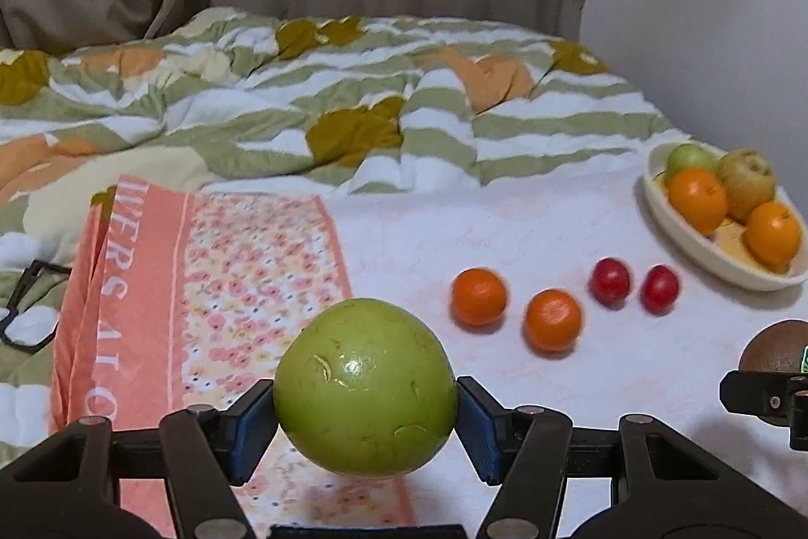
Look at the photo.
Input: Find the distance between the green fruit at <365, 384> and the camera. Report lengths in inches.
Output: 4.8 in
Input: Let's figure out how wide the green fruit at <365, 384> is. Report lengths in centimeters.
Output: 4.9 cm
